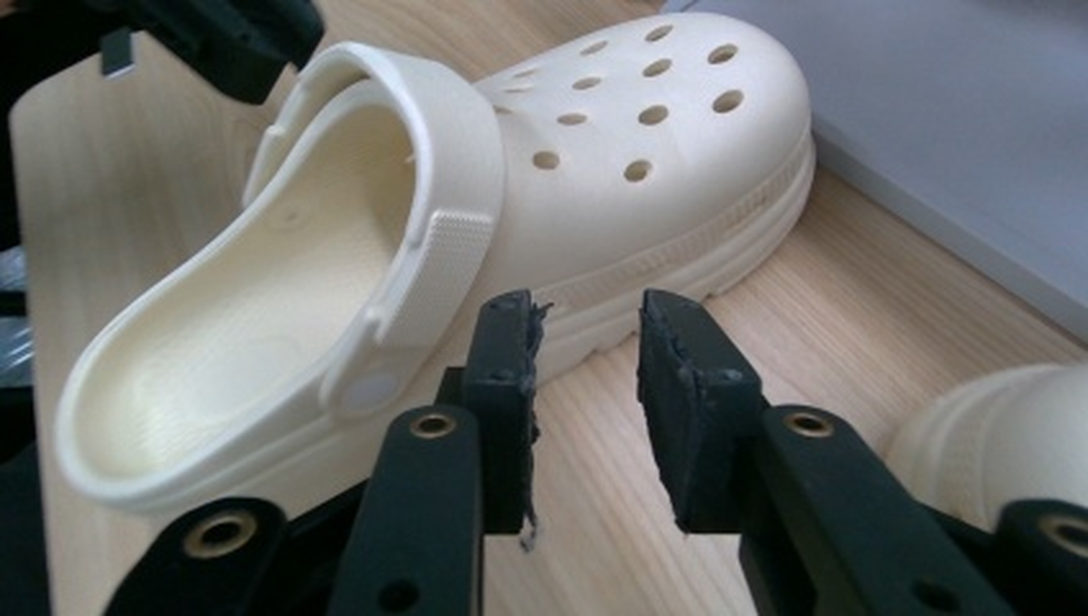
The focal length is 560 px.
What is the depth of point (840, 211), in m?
0.210
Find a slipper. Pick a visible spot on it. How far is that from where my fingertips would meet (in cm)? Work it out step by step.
Where the fingertips would meet: pixel (586, 350), depth ≈ 11.2 cm
Slipper: pixel (591, 178), depth ≈ 15.0 cm
Ahead = object depth − fingertip depth = 15.0 − 11.2 = 3.8 cm
Right of the fingertips ≈ 0.4 cm
Down from the fingertips ≈ -4.3 cm
Straight-line distance = √(ahead² + right² + down²) = √(3.8² + 0.4² + (-4.3)²) = 5.8 cm
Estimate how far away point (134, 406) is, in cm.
17.8
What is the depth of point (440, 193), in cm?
11.8
